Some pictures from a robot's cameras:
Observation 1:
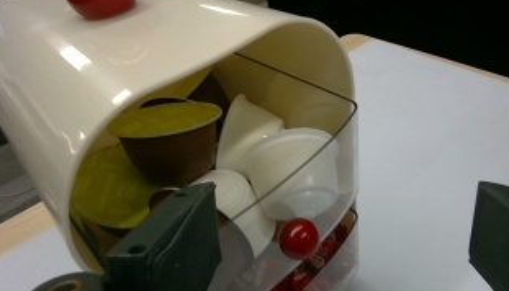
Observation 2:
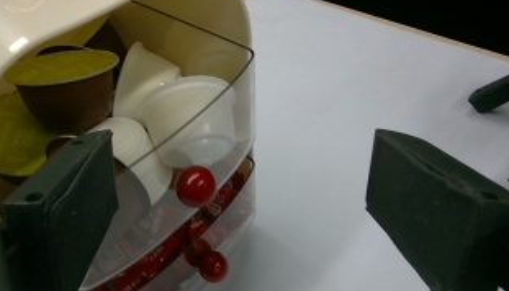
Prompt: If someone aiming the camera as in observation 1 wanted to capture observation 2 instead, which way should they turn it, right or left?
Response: right

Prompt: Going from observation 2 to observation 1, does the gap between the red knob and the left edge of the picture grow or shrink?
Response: grow

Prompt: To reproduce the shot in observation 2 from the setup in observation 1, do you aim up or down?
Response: down

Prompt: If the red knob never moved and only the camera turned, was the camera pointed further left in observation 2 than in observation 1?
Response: no

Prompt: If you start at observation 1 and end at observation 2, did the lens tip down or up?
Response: down

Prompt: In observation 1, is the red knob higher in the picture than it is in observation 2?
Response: no

